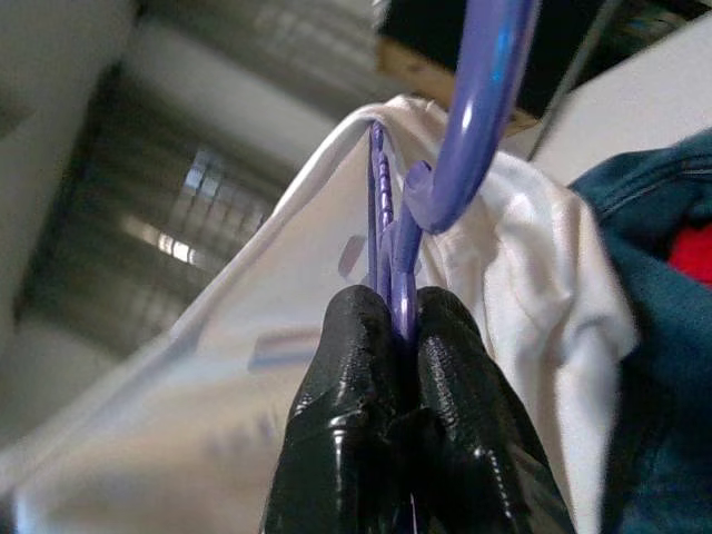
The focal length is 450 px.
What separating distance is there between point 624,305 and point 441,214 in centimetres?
15.4

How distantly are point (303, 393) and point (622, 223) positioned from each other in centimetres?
22.4

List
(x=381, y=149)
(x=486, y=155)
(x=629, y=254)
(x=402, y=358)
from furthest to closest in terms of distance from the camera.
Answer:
1. (x=629, y=254)
2. (x=381, y=149)
3. (x=402, y=358)
4. (x=486, y=155)

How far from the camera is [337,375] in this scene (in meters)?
0.065

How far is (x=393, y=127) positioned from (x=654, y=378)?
0.137m

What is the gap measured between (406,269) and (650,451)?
5.63 inches

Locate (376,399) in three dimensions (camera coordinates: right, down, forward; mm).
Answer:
(3, 18, 61)

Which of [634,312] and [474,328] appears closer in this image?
[474,328]

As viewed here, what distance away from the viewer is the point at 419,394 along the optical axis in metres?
0.069

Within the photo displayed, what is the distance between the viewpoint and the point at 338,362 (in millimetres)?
67

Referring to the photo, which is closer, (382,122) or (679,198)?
(382,122)

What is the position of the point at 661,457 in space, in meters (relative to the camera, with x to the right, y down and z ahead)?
(0.109, 0.070, 0.163)

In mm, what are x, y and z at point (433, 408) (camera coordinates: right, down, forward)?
(11, 20, 63)

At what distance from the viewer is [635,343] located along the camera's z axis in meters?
0.177

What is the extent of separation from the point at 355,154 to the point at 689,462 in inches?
6.46

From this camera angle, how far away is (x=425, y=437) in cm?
6.2

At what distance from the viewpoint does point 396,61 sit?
0.947m

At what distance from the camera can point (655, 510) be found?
6.29 inches

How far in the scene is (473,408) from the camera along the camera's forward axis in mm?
62

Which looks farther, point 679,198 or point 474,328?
point 679,198

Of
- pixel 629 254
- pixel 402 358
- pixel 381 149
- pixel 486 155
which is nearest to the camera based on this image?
pixel 486 155

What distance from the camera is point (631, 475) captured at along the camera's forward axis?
0.539ft

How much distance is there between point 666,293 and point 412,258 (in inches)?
6.12
